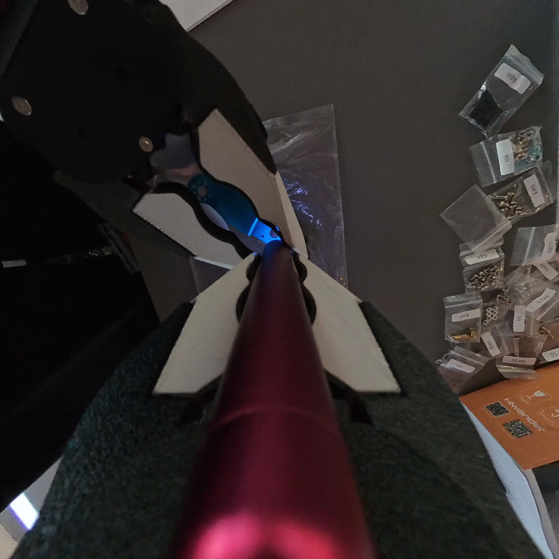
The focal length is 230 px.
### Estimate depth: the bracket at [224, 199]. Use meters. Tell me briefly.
The bracket at [224, 199] lies at roughly 0.193 m from the camera.

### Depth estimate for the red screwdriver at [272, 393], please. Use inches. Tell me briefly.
The camera sees the red screwdriver at [272, 393] at a depth of 1.6 in.

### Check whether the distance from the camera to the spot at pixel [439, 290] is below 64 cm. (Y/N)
Y.

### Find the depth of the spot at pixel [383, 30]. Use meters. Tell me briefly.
From where the picture was taken, the spot at pixel [383, 30] is about 0.202 m away.

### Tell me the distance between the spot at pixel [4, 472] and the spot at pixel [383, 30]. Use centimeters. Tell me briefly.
The spot at pixel [4, 472] and the spot at pixel [383, 30] are 50.8 cm apart.

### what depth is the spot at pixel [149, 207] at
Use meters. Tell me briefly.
From the lens, the spot at pixel [149, 207] is about 0.125 m away.

